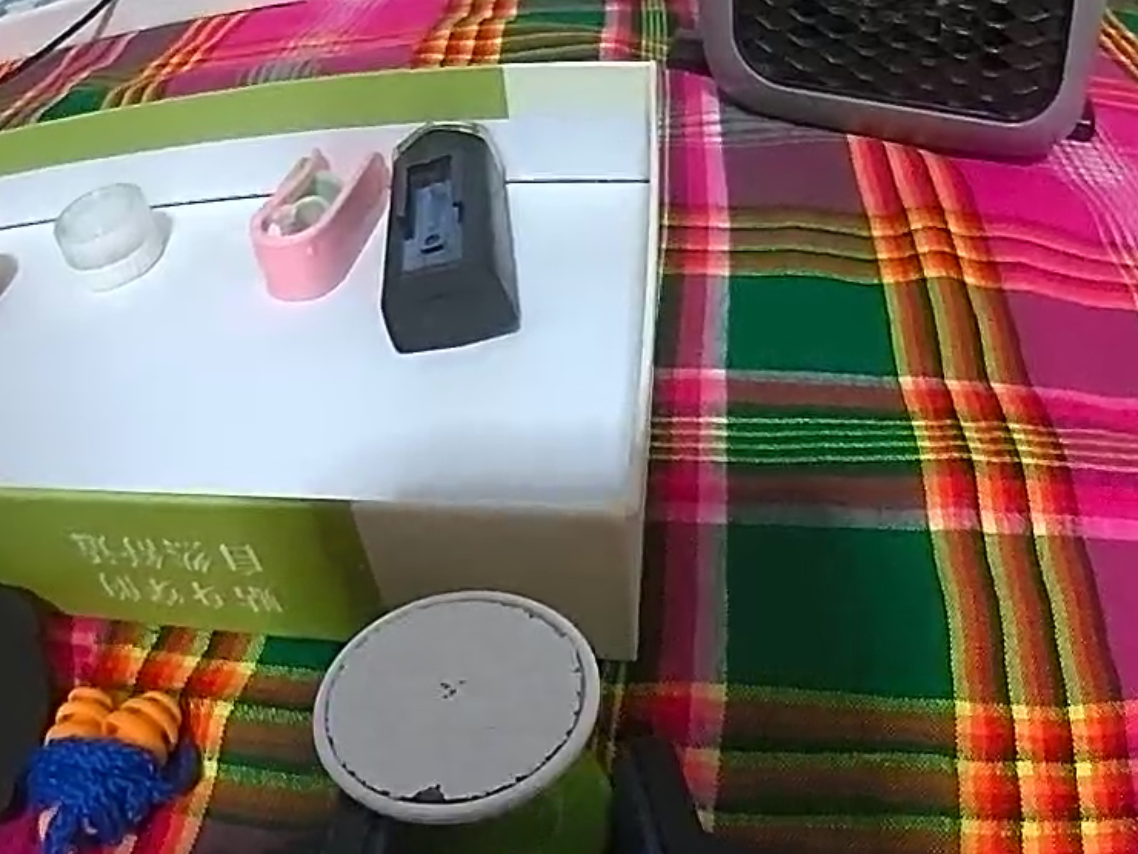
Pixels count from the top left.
**Question:** Jaw opening for the white lid at (462,699)?
1. 33 mm
2. 54 mm
**Answer:** 1. 33 mm

**Question:** Tell me how far into the scene the pink holder at (317,219) sits, measured from the camera.
1. 854 mm
2. 436 mm
3. 113 mm
4. 222 mm
**Answer:** 4. 222 mm

**Question:** Tell me how far into the scene the white lid at (462,699) sits, measured from the camera.
1. 260 mm
2. 167 mm
3. 107 mm
**Answer:** 3. 107 mm

**Question:** Kindly provide the distance between the pink holder at (317,219) and the white lid at (462,699).
1. 88 mm
2. 273 mm
3. 480 mm
4. 155 mm
**Answer:** 4. 155 mm

